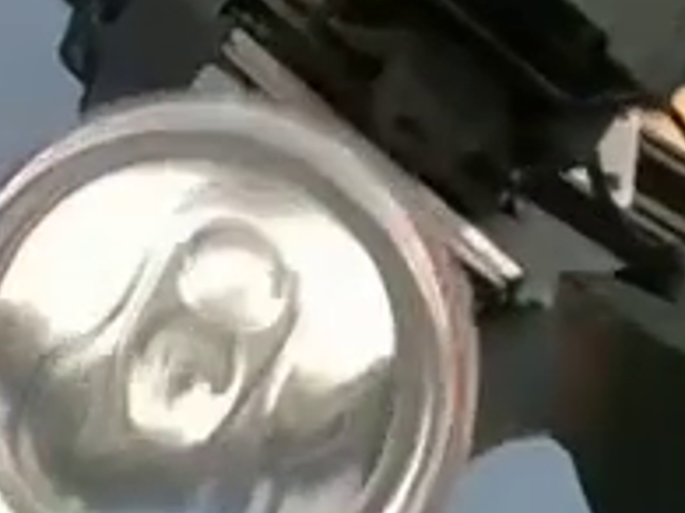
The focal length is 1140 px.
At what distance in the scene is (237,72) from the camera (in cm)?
21.1

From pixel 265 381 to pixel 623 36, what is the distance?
9.0 centimetres

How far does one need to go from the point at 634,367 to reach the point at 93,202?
0.056 m

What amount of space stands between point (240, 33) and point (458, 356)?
10.6cm

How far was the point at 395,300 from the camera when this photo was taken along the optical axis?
0.410ft

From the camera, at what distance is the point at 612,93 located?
0.639ft

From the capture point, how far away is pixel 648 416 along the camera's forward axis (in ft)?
0.332

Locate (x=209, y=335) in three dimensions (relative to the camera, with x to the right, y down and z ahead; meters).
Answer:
(-0.014, 0.008, 0.122)

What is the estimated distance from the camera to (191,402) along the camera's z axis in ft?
0.398

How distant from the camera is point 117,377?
0.120 m

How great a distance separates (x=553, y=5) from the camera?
183mm

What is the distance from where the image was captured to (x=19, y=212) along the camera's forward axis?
11.9 cm

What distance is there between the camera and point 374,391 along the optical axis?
124mm

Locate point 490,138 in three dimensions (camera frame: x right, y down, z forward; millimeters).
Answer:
(26, -22, 220)

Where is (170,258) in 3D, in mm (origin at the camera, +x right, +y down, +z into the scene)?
(-19, 0, 122)
